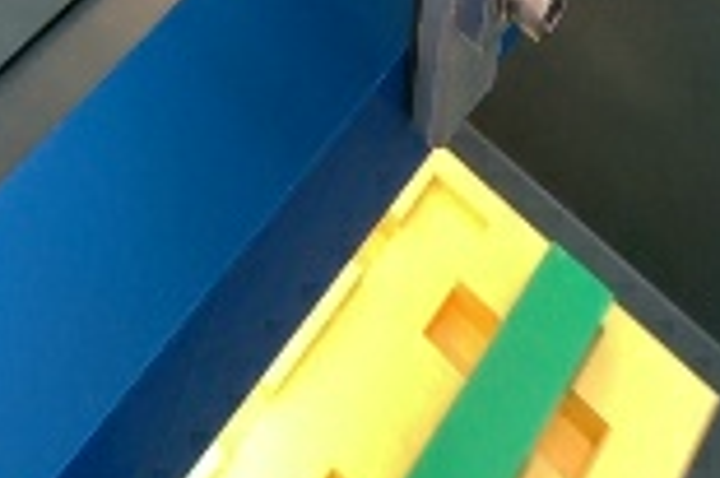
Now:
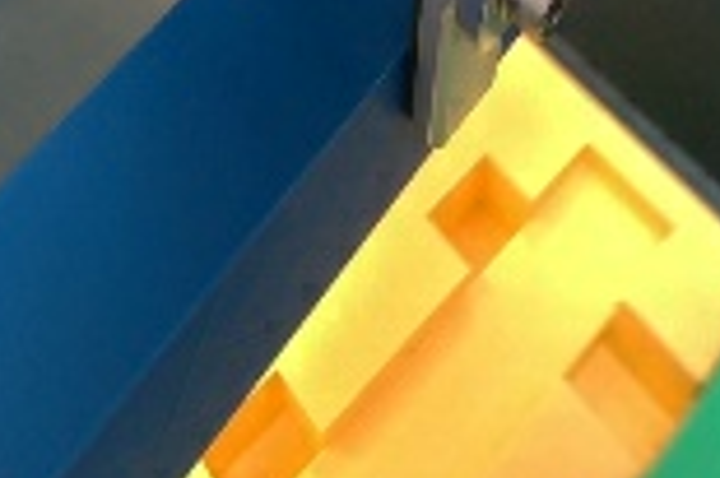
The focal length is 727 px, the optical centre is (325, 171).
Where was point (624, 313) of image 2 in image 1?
[459, 286]
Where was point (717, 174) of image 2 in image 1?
[530, 174]
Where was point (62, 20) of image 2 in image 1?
[52, 111]
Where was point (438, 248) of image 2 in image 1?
hidden
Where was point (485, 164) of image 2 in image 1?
hidden
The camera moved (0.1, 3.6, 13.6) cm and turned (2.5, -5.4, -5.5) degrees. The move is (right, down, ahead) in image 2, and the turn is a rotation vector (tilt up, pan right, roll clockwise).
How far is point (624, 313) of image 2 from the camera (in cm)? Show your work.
Same point in image 1: (459, 286)
Lens distortion: small, but non-square pixels can throw off triangulation
Estimated depth ≈ 25.3 cm
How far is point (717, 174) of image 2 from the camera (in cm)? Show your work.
Same point in image 1: (530, 174)
Lens distortion: small
Corrected for the turn = (530, 174) rotated by (-2.5, 5.4, 5.5) degrees = (604, 230)
Disparity in x = 604 − 717 = -113 px
Pixels from centre = 604 − 325 = 279 px
Depth = (focal length × move right − pixels from centre × move ahead) / disparity = (727 × 0.1 − 279 × 13.6) / (-113) = (72.7 − 3794.4) / (-113) = -3721.7 / (-113) = 32.9 cm
